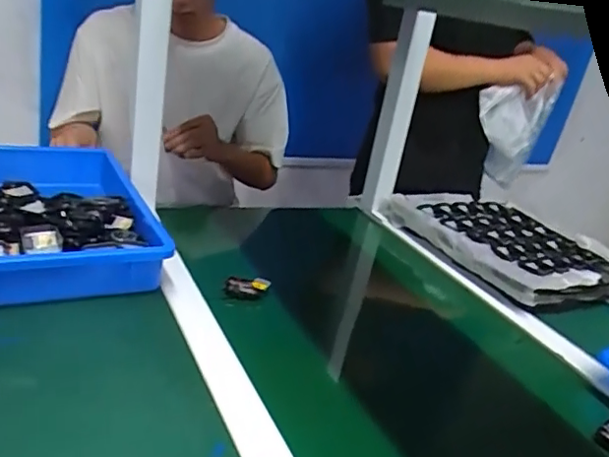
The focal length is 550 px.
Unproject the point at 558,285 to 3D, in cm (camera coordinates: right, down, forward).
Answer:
(35.7, 8.0, 78.0)

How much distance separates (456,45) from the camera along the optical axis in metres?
0.98

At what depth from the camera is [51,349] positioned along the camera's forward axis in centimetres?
52.6

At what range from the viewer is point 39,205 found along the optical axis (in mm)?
654

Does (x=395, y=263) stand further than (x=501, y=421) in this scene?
No

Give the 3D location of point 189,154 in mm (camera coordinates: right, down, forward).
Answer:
(-213, -137, 1026)

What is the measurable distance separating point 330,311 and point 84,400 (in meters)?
0.69

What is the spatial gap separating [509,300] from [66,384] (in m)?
0.58

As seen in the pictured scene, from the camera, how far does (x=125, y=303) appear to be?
62.2 cm

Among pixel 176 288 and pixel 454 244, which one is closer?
pixel 176 288

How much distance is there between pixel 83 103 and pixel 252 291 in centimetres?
122.2

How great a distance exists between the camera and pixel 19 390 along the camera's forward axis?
47.1cm

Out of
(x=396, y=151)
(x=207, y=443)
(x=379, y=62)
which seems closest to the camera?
(x=207, y=443)

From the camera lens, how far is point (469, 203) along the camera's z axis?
1.03 m

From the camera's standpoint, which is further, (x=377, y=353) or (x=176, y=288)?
(x=377, y=353)

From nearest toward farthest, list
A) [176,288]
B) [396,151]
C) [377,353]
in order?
[176,288], [396,151], [377,353]

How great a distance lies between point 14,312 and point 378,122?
633 mm

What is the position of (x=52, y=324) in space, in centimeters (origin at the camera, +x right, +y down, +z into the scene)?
(-25.6, 9.7, 56.3)

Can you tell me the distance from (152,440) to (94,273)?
0.21 meters

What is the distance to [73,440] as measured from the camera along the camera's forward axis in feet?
1.45

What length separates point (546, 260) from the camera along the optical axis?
84.7 cm

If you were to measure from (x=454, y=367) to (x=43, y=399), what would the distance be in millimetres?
1476

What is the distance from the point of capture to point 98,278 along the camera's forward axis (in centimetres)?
60.0
